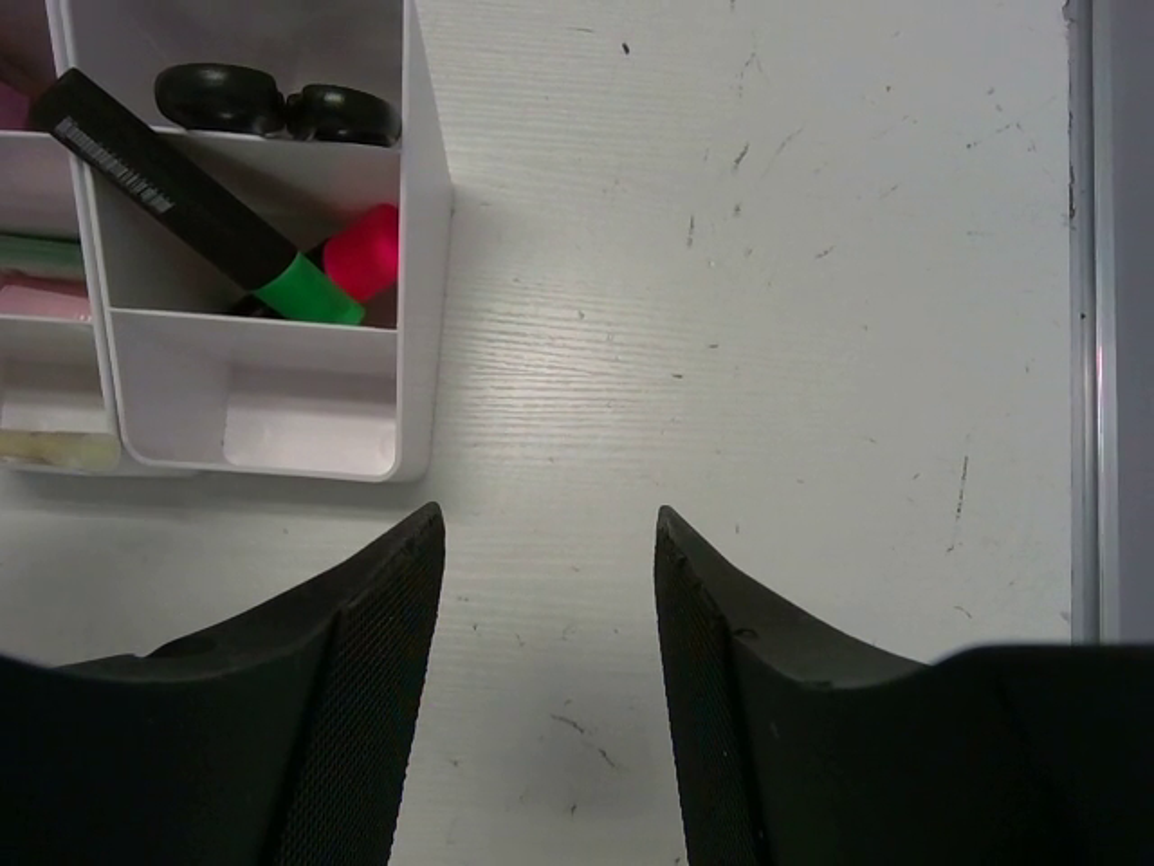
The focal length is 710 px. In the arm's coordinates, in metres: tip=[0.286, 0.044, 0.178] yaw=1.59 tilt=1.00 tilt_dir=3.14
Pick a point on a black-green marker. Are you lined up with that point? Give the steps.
Black-green marker: pixel (82, 116)
Going straight down, the gripper lands at: (547, 523)
Error right in the picture ≈ -0.128 m
Error up in the picture ≈ 0.107 m
Picture right, in the arm's axes = (cos(yaw), sin(yaw)) = (cos(1.59), sin(1.59)) = (-0.019, 1.000)
Picture up, in the arm's axes = (-sin(yaw), cos(yaw)) = (-1.000, -0.019)
Move = error right × picture right + error up × picture up = -0.128 × (-0.019, 1.000) + 0.107 × (-1.000, -0.019) = (-0.105, -0.130) m
Target = tip + move = (0.286, 0.044) + (-0.105, -0.130) = (0.181, -0.086) m
Length of the move = √((-0.105)² + (-0.130)²) = 0.167 m
Lined up (within 0.02 m)? 0.167 ≥ 0.02, so no
